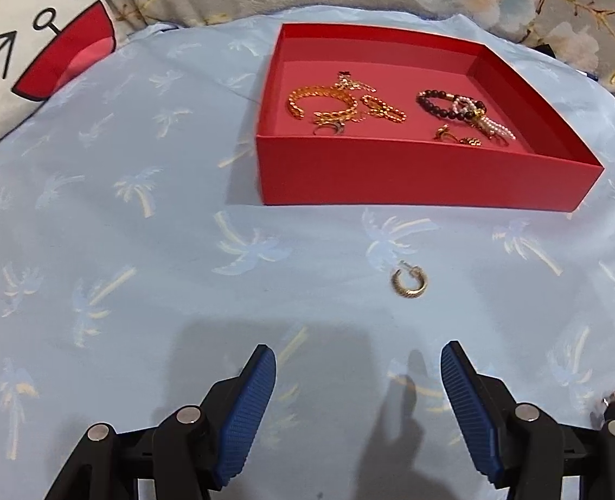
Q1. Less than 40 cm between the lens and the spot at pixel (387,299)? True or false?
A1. true

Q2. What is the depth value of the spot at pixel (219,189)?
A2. I'd estimate 20.7 cm.

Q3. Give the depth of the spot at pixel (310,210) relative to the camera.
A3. Its depth is about 19.5 cm.

